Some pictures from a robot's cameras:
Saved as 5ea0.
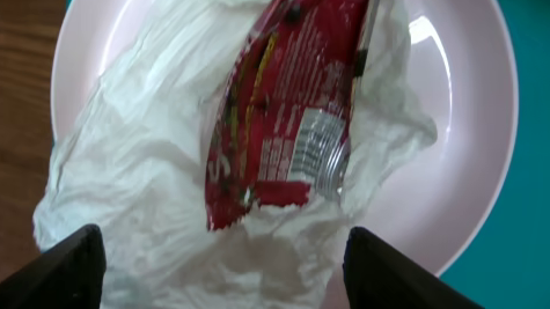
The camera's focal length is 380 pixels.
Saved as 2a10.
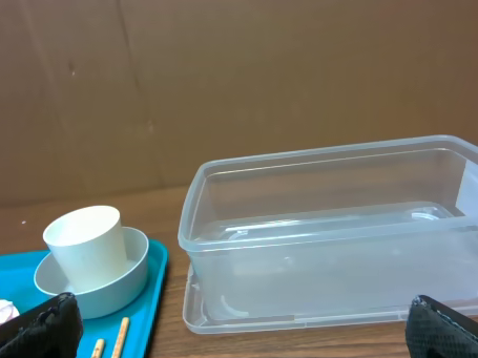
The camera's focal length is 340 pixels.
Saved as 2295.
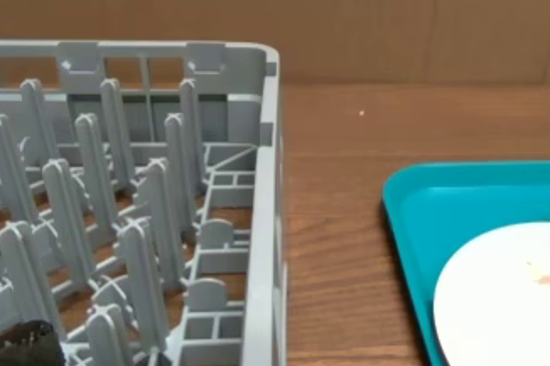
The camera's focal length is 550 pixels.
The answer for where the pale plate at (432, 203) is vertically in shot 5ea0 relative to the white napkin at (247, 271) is up.
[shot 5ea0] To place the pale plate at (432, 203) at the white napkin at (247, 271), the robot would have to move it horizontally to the left in the image.
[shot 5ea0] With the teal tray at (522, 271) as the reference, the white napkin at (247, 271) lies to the left in the picture.
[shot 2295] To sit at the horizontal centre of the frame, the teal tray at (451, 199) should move left.
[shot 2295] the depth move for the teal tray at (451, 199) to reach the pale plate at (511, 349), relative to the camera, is closer
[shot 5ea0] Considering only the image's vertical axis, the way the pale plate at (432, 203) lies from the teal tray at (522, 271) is up.
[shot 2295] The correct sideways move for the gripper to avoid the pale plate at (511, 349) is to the left.
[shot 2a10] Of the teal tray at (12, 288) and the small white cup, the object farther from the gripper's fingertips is the teal tray.
